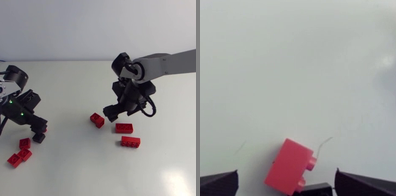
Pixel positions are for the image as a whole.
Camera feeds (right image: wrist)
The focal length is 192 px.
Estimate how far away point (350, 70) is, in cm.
15.6
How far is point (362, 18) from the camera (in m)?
0.16
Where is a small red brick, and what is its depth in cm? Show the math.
Position in the image: (291, 166)
Edges: (279, 191), (302, 145)
Apparent size = sqrt((302 - 279)^2 + (191 - 145)^2) = 51 px
Actual size ≈ 3.2 cm
Depth = focal length * actual size / apparent size = 192 * 3.2 / 51 = 12.0 cm
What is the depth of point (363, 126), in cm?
14.8
